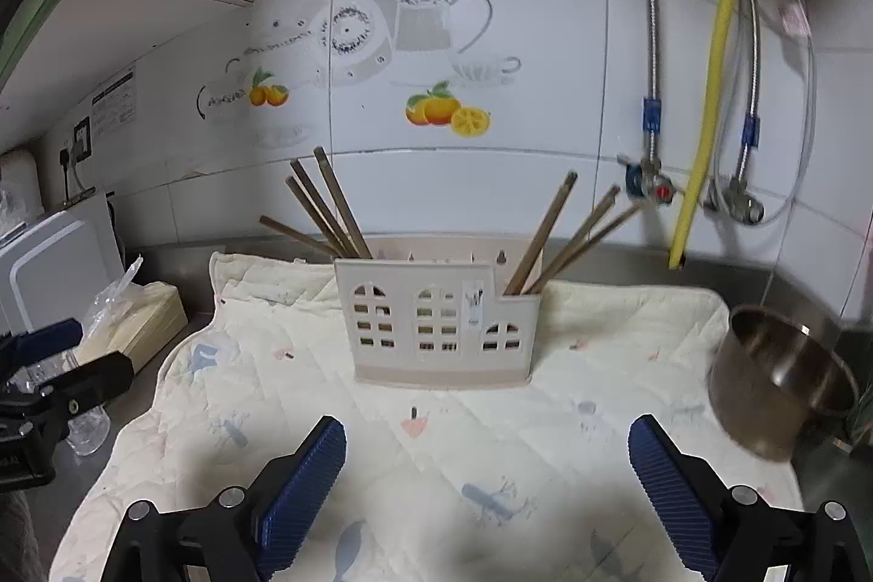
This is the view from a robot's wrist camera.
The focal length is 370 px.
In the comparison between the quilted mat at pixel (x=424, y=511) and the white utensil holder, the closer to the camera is the quilted mat.
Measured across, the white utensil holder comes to 18.8 cm.
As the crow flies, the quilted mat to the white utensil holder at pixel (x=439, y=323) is 16.9 cm.
